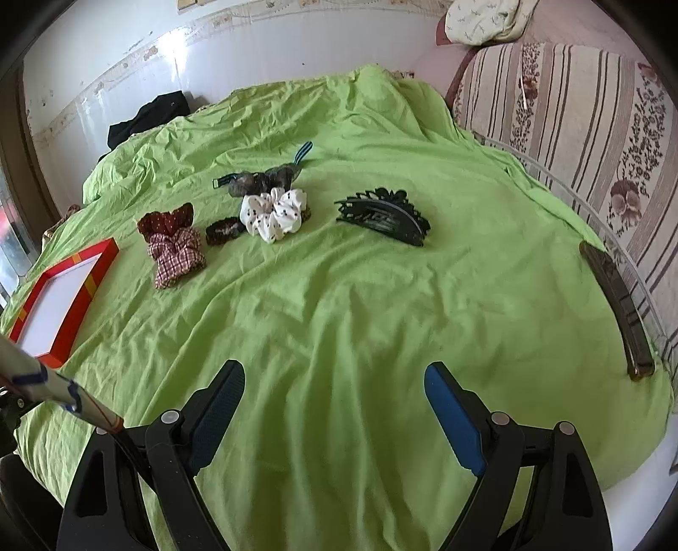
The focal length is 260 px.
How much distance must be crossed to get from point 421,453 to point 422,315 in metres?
0.101

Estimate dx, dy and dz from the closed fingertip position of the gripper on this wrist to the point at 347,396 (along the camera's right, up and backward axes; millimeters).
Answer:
(7, -27, -21)

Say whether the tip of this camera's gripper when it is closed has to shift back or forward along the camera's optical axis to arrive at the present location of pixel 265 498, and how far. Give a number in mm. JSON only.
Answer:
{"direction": "back", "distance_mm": 22}

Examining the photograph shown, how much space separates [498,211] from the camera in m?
0.277

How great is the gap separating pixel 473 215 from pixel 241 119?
543 mm

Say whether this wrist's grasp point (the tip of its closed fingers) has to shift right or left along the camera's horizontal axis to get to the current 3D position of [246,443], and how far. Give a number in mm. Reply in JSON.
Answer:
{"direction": "left", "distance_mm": 54}

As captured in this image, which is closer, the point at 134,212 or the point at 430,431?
the point at 430,431

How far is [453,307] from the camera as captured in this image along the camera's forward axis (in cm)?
19.2

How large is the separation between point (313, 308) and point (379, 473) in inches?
5.29

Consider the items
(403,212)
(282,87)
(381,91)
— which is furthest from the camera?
(282,87)

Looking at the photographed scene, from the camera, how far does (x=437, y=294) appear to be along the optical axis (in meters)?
0.205

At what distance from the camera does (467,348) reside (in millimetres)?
158

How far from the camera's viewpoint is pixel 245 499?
0.106 m

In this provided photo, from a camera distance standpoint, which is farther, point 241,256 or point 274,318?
point 241,256

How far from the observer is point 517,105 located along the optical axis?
0.293 meters

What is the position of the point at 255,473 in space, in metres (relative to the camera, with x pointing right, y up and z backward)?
(-0.045, -0.104, -0.118)

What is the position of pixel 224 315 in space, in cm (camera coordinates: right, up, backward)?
(-9.7, -2.0, -21.5)

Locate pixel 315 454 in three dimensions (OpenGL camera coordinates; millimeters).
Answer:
(-11, -92, -127)

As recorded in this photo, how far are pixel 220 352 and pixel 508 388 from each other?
207mm

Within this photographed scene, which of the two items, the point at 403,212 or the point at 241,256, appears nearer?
the point at 403,212

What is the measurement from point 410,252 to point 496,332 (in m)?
0.118

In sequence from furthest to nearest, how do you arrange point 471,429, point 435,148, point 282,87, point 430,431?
1. point 282,87
2. point 435,148
3. point 430,431
4. point 471,429

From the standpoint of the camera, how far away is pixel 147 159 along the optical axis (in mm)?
499

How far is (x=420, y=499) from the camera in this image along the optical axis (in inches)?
3.98

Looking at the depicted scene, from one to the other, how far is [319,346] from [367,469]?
0.089m

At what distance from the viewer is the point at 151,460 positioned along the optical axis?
0.153 feet

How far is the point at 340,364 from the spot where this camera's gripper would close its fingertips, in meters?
0.039
